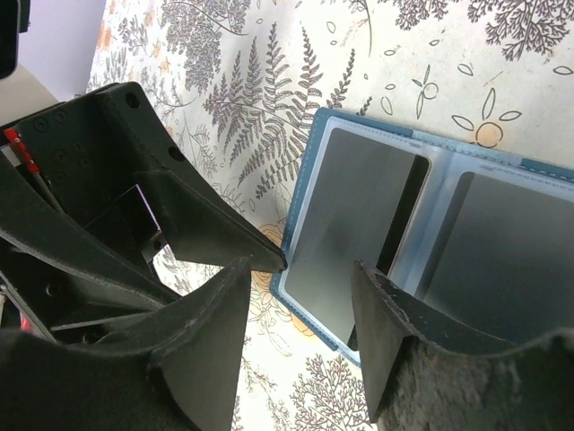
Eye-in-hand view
Q: What's the as-the-crow-flies distance from the surface at 238,269 to the surface at 94,218, in inches?
A: 3.9
Q: What's the as-the-crow-flies distance from the holder near 310,180 to the surface at 108,29, in inches?
A: 17.3
Q: What's the as-the-crow-flies distance from the surface at 180,241 to the surface at 241,143, in inches?
A: 3.0
Q: What's the as-the-crow-flies distance from the surface at 231,150 to the surface at 186,69, in inches?
A: 4.2
Q: Camera distance of the holder near 310,180, in inches?
A: 7.6
Q: Is the surface at 180,241 farther from the camera than the surface at 241,143? True or false?
A: False.
